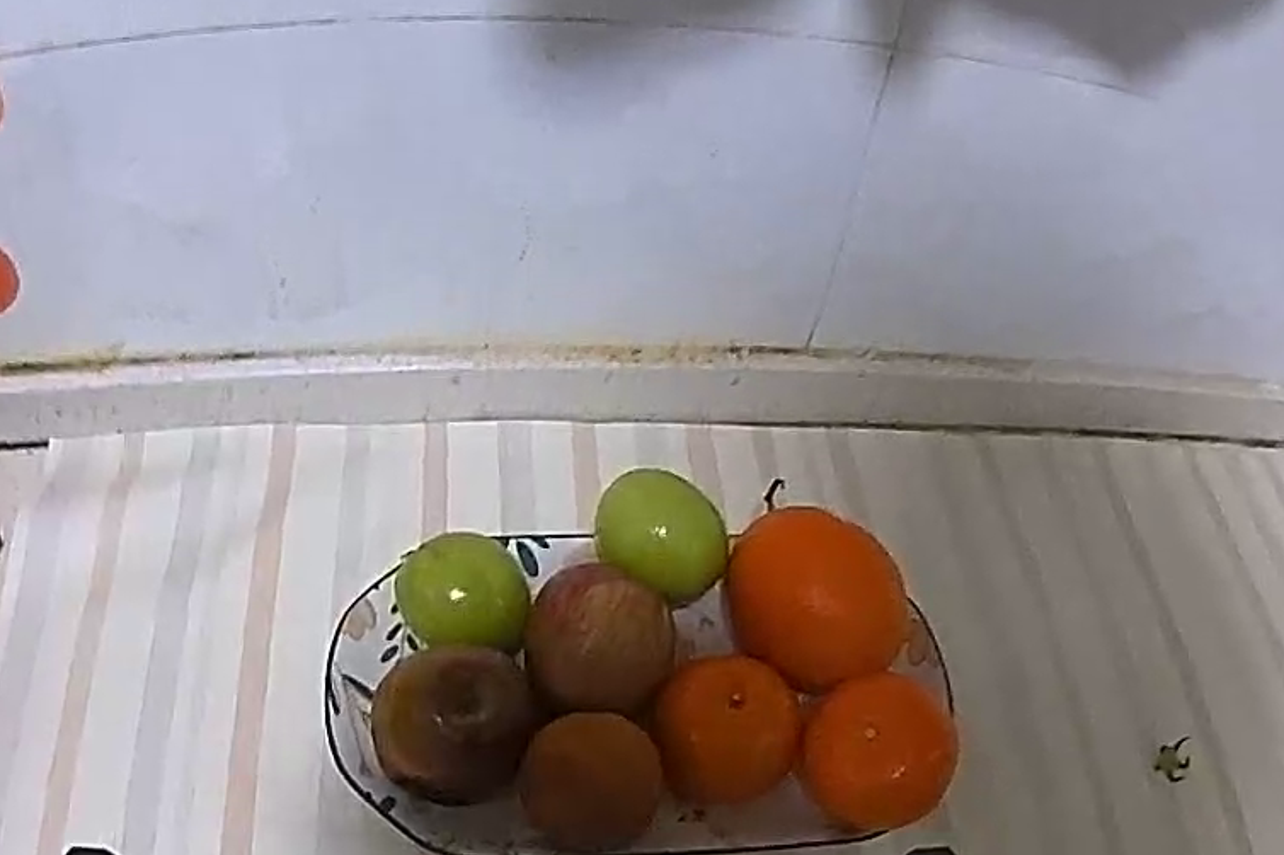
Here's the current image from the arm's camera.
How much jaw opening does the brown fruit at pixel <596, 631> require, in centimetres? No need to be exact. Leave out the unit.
6
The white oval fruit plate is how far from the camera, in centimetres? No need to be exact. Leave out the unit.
46
